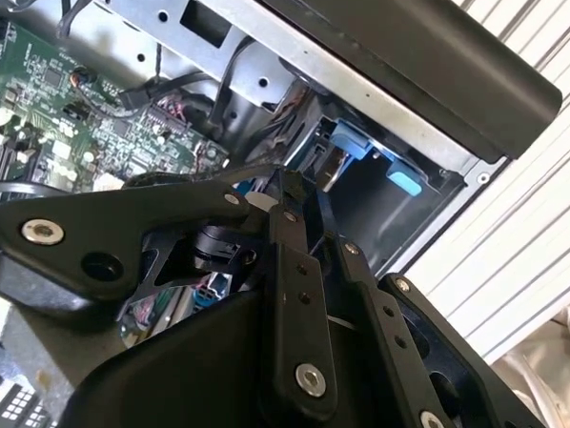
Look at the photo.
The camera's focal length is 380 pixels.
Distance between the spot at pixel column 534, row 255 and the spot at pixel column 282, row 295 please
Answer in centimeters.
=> 38.5
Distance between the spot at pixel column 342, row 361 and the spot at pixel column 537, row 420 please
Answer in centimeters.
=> 4.6
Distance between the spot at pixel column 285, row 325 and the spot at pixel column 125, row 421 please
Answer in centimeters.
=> 3.1
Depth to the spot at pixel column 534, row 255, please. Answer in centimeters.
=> 37.2
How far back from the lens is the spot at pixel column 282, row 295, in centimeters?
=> 8.0
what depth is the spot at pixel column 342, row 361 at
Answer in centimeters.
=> 7.9
